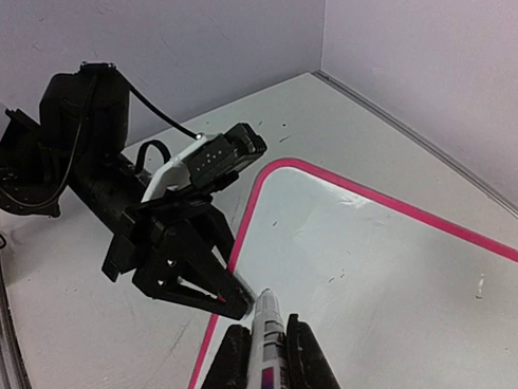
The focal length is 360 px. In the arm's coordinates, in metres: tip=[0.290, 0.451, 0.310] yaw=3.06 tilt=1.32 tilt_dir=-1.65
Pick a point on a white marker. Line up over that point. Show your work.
White marker: at (265, 358)
Where the gripper would land: (274, 338)
Error right in the picture ≈ -0.002 m
Error up in the picture ≈ -0.011 m
Picture right, in the arm's axes = (cos(yaw), sin(yaw)) = (cos(3.06), sin(3.06)) = (-0.997, 0.082)
Picture up, in the arm's axes = (-sin(yaw), cos(yaw)) = (-0.082, -0.997)
Move = error right * picture right + error up * picture up = -0.002 * (-0.997, 0.082) + (-0.011) * (-0.082, -0.997) = (0.003, 0.011) m
New position = tip + move = (0.290, 0.451) + (0.003, 0.011) = (0.293, 0.462) m
Distance to move = sqrt(0.003^2 + 0.011^2) = 0.011 m
Lined up to begin with (within 0.02 m)? 0.011 < 0.02, so yes
